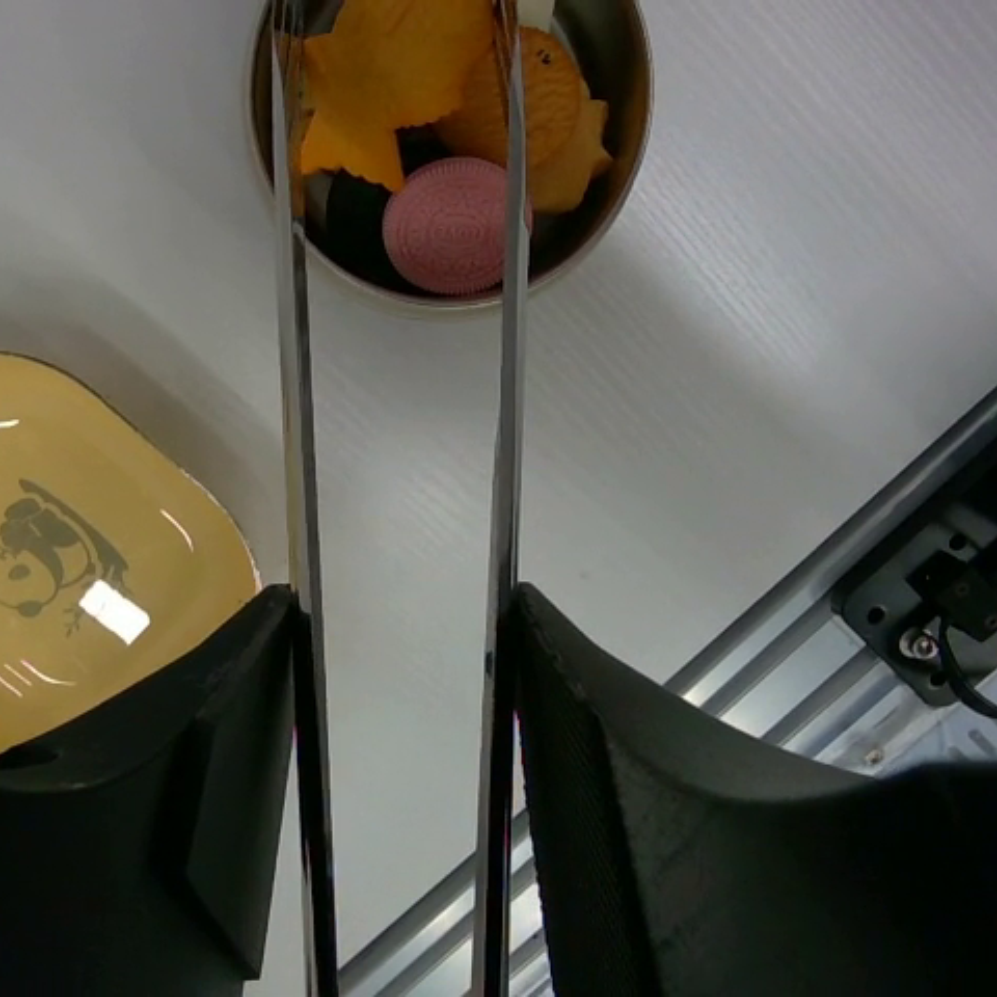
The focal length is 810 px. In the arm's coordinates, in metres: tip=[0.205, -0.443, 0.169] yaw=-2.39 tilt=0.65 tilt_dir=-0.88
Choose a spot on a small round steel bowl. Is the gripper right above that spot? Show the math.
Small round steel bowl: at (603, 32)
Going straight down, the gripper lands at: (386, 459)
Gap right in the picture ≈ 0.061 m
Gap up in the picture ≈ 0.129 m
Picture right, in the arm's axes = (cos(yaw), sin(yaw)) = (cos(-2.39), sin(-2.39)) = (-0.731, -0.683)
Picture up, in the arm's axes = (-sin(yaw), cos(yaw)) = (0.683, -0.731)
Move = gap right × picture right + gap up × picture up = 0.061 × (-0.731, -0.683) + 0.129 × (0.683, -0.731) = (0.044, -0.136) m
New position = tip + move = (0.205, -0.443) + (0.044, -0.136) = (0.249, -0.579) m
Distance to move = √(0.044² + (-0.136)²) = 0.143 m
Lined up (within 0.02 m)? 0.143 ≥ 0.02, so no
